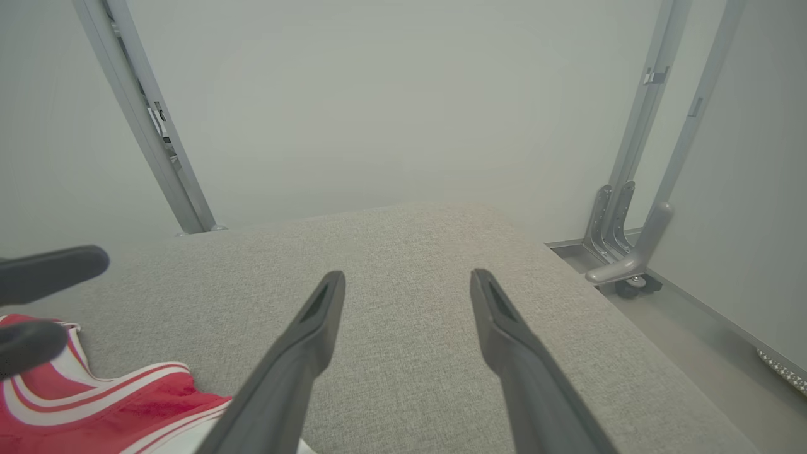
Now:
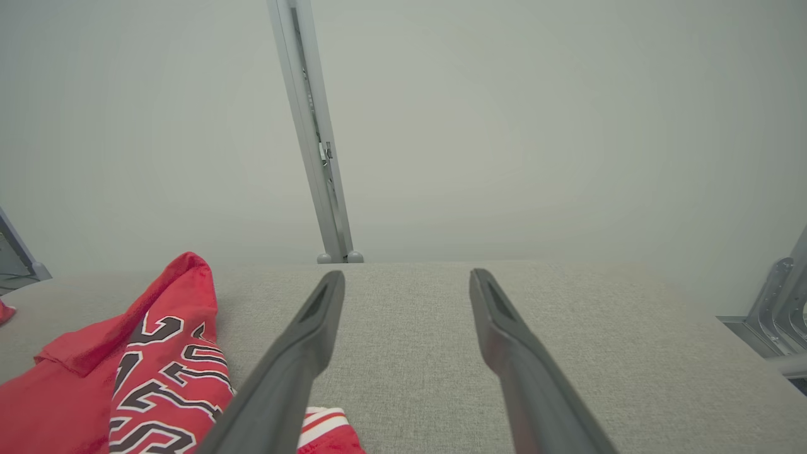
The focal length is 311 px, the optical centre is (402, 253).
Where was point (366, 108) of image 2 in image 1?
[195, 61]
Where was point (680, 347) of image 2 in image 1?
[490, 258]
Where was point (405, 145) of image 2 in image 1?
[250, 101]
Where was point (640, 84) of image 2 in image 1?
[470, 33]
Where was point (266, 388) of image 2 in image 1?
on the gripper
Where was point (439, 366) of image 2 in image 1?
[264, 312]
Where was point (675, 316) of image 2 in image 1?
[492, 235]
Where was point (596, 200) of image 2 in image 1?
[450, 148]
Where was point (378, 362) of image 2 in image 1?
[198, 321]
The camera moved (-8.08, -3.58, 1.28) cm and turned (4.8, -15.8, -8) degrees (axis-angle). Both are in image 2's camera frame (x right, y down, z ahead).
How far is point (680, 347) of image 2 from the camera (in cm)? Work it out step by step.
In image 1: (490, 258)
Lens distortion: too large to triangulate
Estimated depth ~ 27.7 cm
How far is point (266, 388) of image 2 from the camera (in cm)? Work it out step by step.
In image 1: it moves with the camera, so can't triangulate
Estimated depth ~ 6.3 cm
